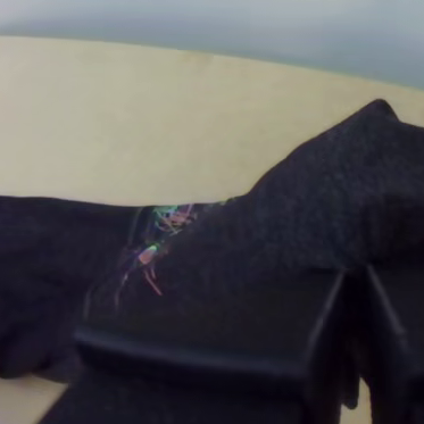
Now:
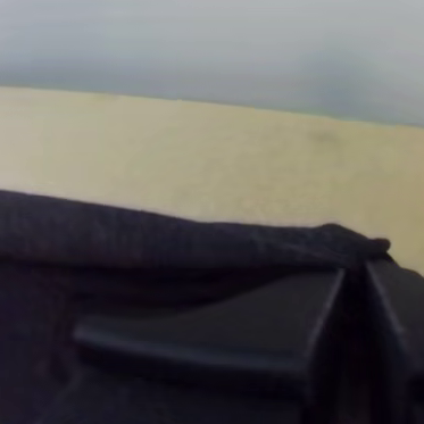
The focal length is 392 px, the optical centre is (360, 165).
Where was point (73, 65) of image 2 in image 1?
[157, 16]
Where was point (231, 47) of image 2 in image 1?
[341, 10]
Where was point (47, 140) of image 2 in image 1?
[139, 107]
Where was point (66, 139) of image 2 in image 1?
[163, 106]
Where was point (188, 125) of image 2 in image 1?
[299, 96]
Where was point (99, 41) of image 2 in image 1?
out of view
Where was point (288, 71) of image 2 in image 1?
[399, 39]
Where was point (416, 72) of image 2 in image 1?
out of view
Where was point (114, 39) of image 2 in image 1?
out of view
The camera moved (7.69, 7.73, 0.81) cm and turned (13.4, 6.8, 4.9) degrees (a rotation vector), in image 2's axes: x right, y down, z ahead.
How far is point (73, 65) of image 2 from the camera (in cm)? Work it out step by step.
Same point in image 1: (157, 16)
Lens distortion: too large to triangulate
Depth by eye ≈ 45.5 cm
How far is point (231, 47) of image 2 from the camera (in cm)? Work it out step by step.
Same point in image 1: (341, 10)
Lens distortion: too large to triangulate
Depth by eye ≈ 46.9 cm
